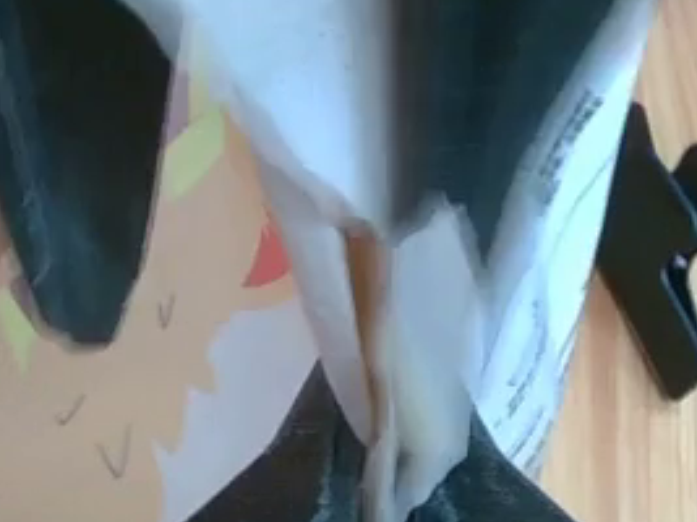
The camera sees the spot at pixel (x=403, y=518) at a depth of 10 centimetres.
The spot at pixel (x=677, y=277) and the spot at pixel (x=30, y=84) sit about 27 centimetres from each other.
Depth comparison of the spot at pixel (x=510, y=150) and the spot at pixel (x=110, y=319): the farther is the spot at pixel (x=110, y=319).
Comparing the spot at pixel (x=677, y=277) with the spot at pixel (x=30, y=84), the nearer to the camera is the spot at pixel (x=30, y=84).
